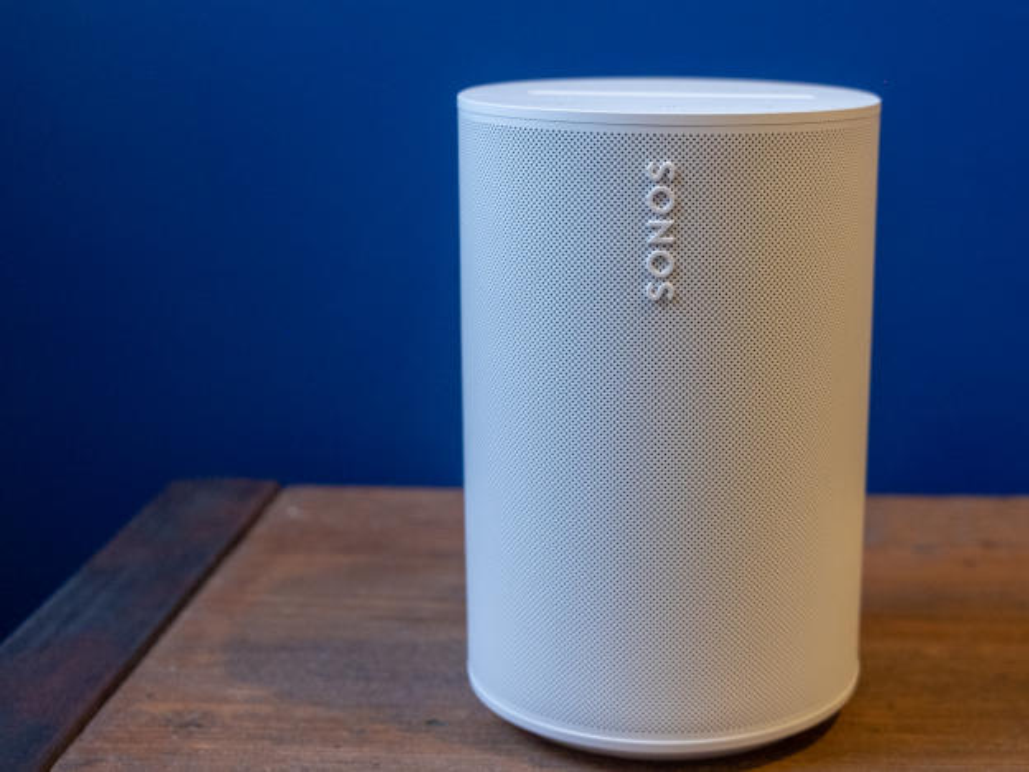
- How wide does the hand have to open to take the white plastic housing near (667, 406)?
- 0.11 metres.
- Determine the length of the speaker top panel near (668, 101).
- 0.12 metres.
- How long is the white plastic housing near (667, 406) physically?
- 0.19 metres.
